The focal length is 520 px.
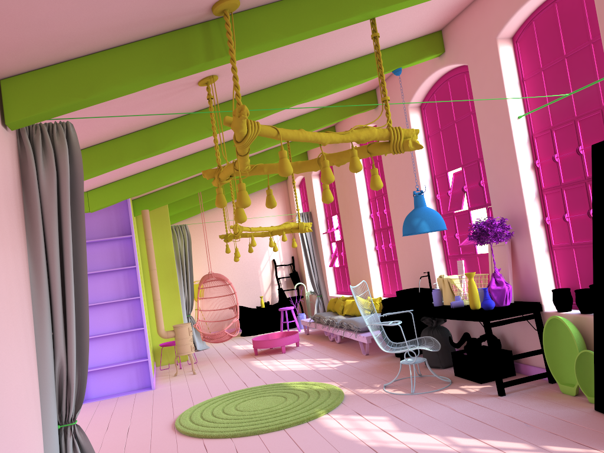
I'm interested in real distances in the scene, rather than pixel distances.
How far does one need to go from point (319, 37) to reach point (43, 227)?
2927 millimetres

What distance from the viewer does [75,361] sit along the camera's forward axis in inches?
134

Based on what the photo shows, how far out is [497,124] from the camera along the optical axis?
5636 mm

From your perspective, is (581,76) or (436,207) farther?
(436,207)

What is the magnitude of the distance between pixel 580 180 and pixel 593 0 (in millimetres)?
1575

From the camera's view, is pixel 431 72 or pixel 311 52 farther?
pixel 431 72

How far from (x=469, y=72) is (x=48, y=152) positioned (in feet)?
15.0

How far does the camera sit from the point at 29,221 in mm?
3453

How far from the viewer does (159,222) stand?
10189 mm

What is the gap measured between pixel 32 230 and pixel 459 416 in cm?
379

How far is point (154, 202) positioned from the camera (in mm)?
9256

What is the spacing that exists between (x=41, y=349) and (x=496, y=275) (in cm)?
425

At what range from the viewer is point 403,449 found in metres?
4.10

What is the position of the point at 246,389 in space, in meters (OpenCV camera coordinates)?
(-0.71, 2.02, 6.72)

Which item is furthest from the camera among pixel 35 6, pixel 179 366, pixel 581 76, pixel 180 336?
pixel 179 366

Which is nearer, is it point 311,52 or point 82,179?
point 82,179

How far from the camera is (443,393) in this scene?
544 centimetres

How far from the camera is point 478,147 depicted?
6.37 metres

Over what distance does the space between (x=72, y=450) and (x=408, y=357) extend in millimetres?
5101

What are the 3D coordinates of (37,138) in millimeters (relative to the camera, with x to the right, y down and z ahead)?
(-1790, -633, 3539)

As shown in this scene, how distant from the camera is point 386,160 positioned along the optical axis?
8.31 m

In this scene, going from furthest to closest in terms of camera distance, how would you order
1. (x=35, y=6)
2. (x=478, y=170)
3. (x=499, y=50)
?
(x=478, y=170) → (x=499, y=50) → (x=35, y=6)

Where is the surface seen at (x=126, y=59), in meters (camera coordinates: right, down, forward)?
(-1.14, -1.12, 3.40)
